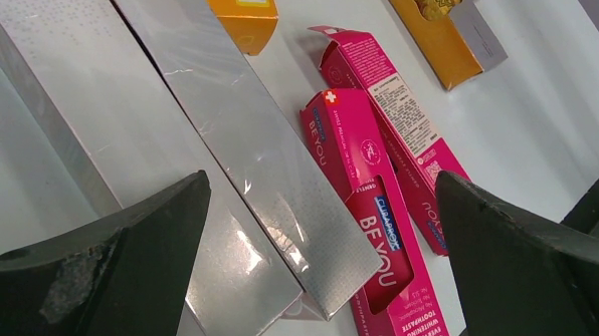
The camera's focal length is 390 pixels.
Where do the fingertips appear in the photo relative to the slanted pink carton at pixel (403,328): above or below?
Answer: Above.
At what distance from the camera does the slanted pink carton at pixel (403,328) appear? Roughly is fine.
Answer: 20 cm.
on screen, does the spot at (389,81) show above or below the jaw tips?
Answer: Above.
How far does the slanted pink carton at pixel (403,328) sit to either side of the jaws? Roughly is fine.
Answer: Right: 4 cm.
